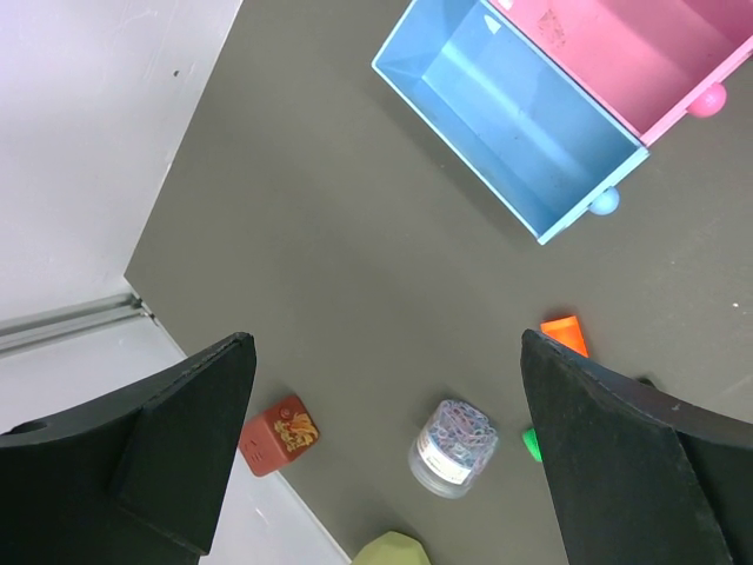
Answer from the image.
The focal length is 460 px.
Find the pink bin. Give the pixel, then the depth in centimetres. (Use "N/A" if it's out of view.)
(x=637, y=47), 29 centimetres

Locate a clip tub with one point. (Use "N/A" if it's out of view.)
(x=453, y=445)

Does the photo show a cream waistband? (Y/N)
N

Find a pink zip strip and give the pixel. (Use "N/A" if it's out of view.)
N/A

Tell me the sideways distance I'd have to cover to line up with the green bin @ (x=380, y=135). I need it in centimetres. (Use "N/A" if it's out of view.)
N/A

